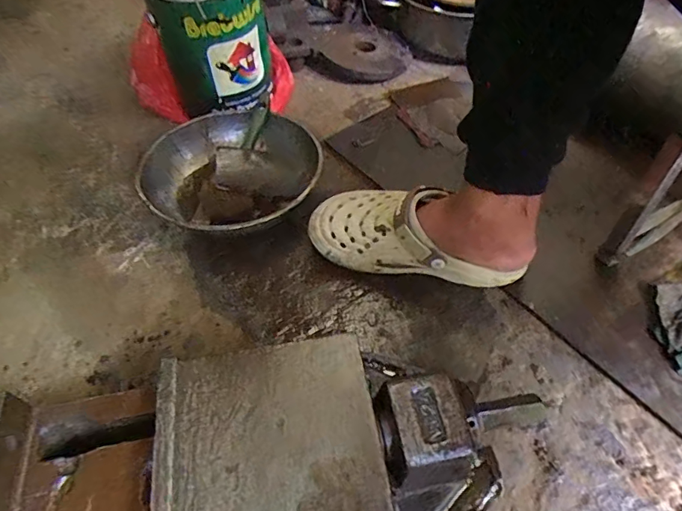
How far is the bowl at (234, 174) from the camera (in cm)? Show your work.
Endpoints: (135, 182), (323, 162)
Actual size ≈ 27.9 cm
Apparent size = √((323 − 135)² + (182 − 162)²) = 189 px
Focal length ≈ 470 px
Depth = focal length × actual size ÷ apparent size = 470 × 27.9 ÷ 189 = 69.4 cm
